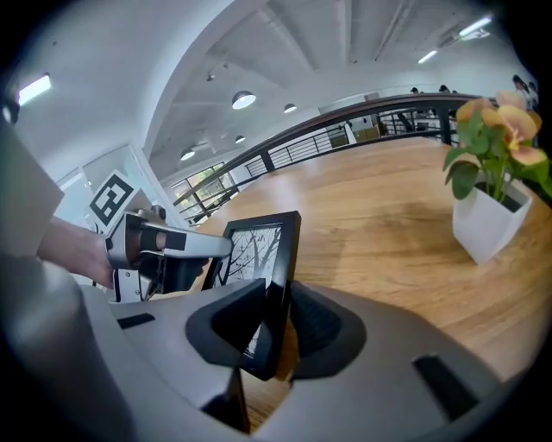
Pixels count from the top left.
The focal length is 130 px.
excess range of the point at (191, 134) relative to the point at (203, 113)	50 centimeters
excess range of the point at (205, 164) relative to the point at (324, 118)	416 centimeters
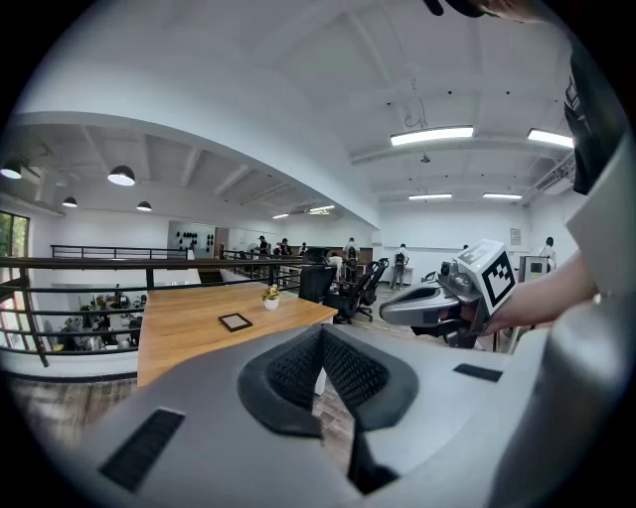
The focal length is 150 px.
excess range of the point at (379, 190) relative to the point at (324, 117)	233 centimeters
excess range of the point at (295, 204) relative to the point at (330, 191)	329 centimeters
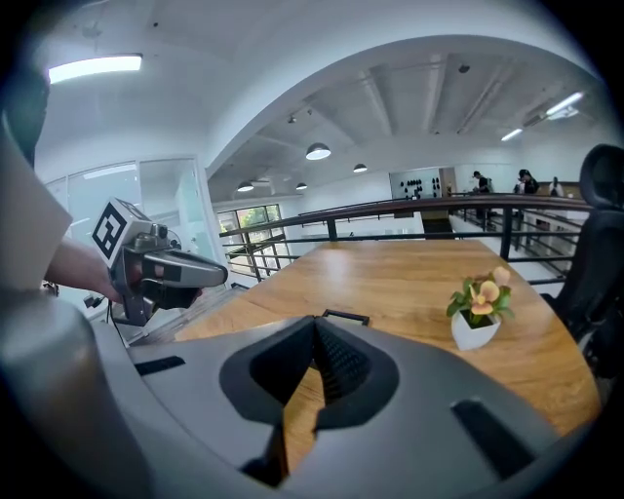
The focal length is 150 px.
excess range of the point at (279, 174) relative to the point at (314, 108)	272 centimeters
excess range of the point at (345, 181) relative to the point at (420, 126)	240 centimeters
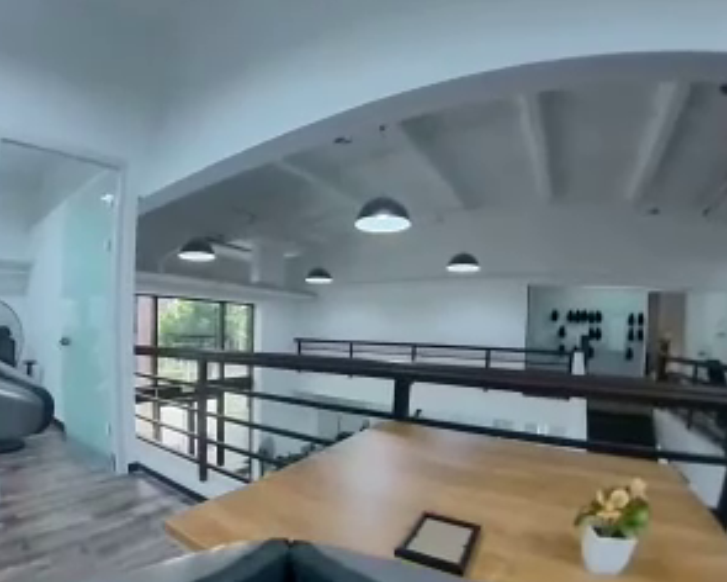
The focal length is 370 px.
excess range of the point at (324, 299) relative to the point at (476, 437)	591 centimeters
